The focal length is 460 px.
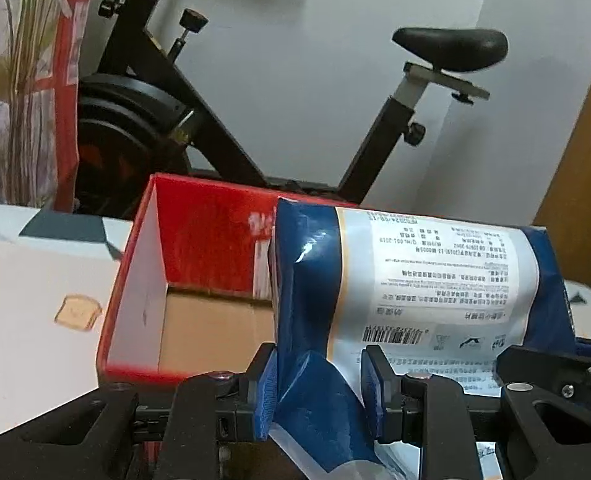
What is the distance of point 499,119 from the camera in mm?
970

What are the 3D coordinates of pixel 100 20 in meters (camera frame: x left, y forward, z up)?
(0.421, 0.847, 0.468)

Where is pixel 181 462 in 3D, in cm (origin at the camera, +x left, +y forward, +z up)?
(1.9, 6.7, -3.6)

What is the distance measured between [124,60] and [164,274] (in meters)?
0.597

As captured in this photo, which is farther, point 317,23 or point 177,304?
point 317,23

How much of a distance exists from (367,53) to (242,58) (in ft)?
1.070

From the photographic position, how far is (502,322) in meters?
0.169

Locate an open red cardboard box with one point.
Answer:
(154, 261)

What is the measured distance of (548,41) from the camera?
31.51 inches

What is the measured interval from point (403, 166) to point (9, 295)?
1136 mm

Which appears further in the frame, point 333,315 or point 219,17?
point 219,17

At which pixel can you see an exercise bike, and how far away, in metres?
(220, 129), 0.933 metres

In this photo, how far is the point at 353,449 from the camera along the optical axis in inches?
5.31

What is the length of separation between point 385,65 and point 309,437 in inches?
45.98

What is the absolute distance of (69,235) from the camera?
49.7 cm

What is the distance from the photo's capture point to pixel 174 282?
43.9 cm

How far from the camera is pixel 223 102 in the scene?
1163mm

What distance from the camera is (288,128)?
121.4cm

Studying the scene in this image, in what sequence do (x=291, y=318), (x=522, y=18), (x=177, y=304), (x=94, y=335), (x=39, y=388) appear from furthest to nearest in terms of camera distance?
(x=522, y=18) > (x=177, y=304) > (x=94, y=335) > (x=39, y=388) > (x=291, y=318)
